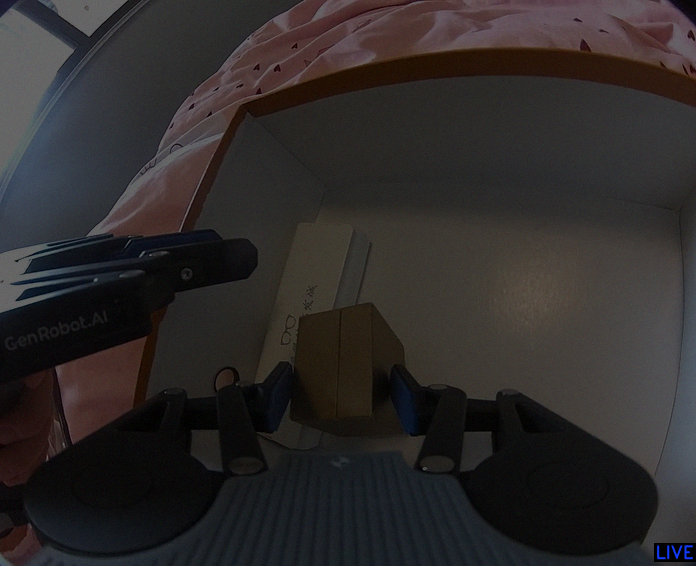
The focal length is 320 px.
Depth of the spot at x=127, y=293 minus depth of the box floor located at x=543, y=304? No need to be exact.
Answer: -95 mm
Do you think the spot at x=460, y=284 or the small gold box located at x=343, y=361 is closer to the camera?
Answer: the small gold box located at x=343, y=361
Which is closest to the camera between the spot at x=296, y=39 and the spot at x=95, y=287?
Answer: the spot at x=95, y=287
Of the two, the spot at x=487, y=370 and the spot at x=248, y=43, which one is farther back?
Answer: the spot at x=248, y=43
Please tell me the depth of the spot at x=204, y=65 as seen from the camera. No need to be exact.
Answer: 1076 mm
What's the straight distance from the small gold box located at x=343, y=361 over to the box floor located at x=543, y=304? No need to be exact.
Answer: 130 mm
